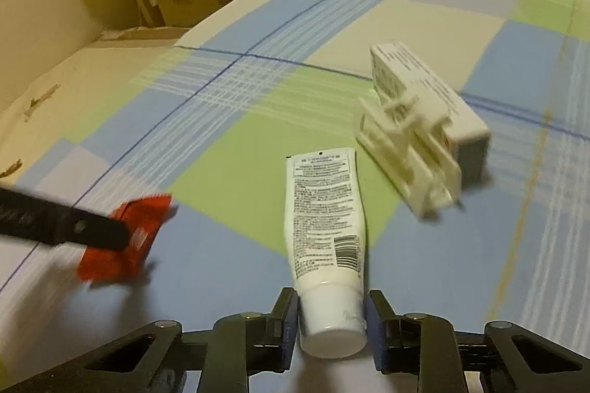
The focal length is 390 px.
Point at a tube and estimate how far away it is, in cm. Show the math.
Location: (322, 215)
Endpoints: (289, 259), (364, 250)
Apparent size = √((364 − 289)² + (259 − 250)²) = 76 px
True size ≈ 3.1 cm
Depth = focal length × true size ÷ apparent size = 390 × 3.1 ÷ 76 = 15.9 cm
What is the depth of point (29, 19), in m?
1.04
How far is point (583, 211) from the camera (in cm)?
19.7
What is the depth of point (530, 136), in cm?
24.3
